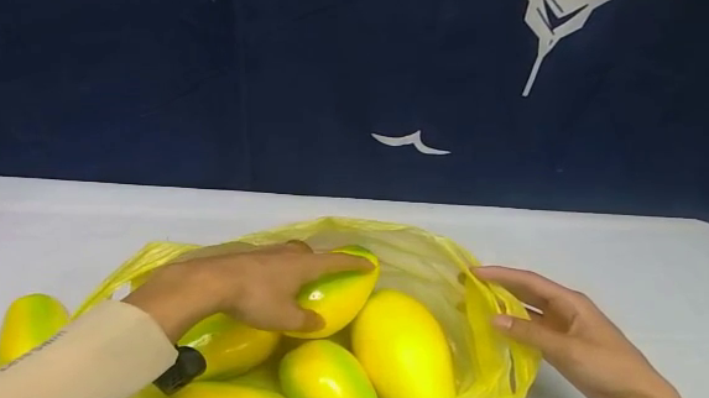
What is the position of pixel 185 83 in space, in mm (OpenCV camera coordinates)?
(-162, -121, 568)

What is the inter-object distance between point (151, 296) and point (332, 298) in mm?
185

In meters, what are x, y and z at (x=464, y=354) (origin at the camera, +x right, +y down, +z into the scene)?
(0.097, 0.153, 0.515)

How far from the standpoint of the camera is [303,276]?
0.418 m

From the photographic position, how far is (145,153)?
2.071ft

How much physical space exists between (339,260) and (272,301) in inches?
3.29

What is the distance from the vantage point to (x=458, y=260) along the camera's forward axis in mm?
481

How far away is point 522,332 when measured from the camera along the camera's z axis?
0.440m

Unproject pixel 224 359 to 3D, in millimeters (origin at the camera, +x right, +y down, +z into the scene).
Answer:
(-111, 151, 483)

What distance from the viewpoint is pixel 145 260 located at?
16.14 inches

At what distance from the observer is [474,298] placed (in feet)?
1.579

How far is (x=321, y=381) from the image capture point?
45.8 centimetres

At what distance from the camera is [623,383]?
41.8 centimetres

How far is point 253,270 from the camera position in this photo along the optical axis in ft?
1.259
